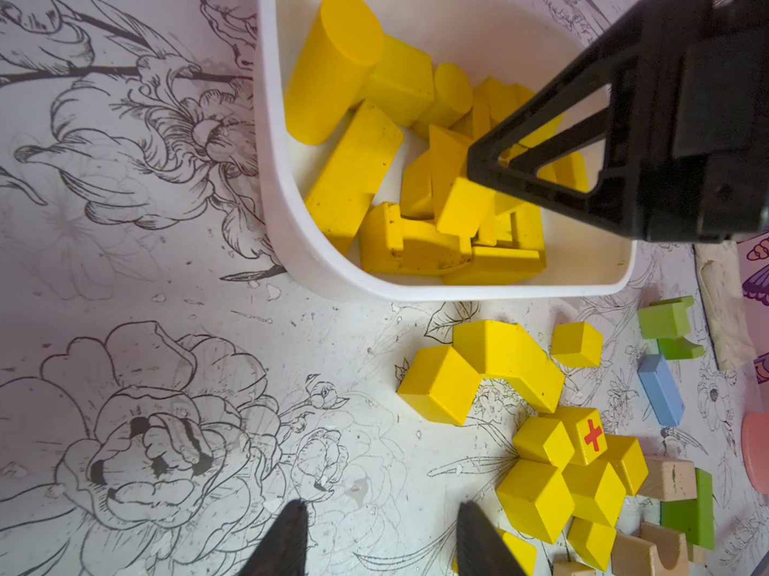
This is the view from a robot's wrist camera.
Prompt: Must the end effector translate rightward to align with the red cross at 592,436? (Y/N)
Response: Y

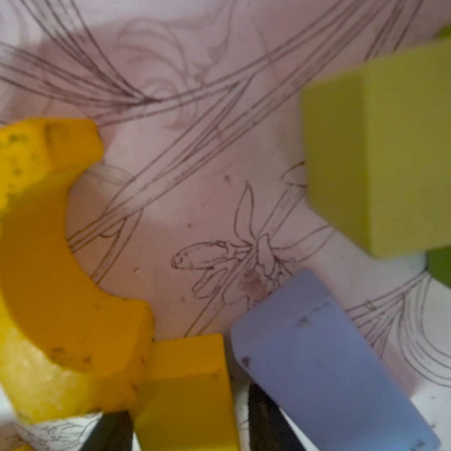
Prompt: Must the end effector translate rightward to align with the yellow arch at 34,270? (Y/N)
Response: N

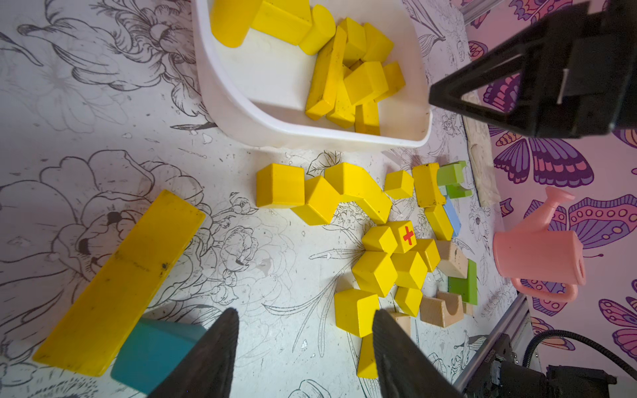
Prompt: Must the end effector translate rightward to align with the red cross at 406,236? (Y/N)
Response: Y

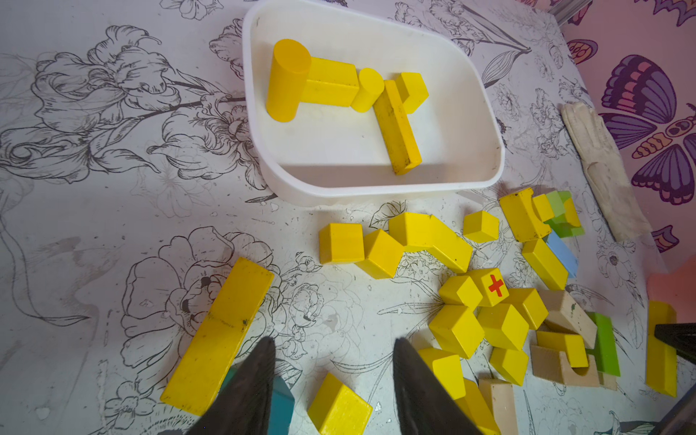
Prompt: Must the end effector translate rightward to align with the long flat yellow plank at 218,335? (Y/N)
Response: N

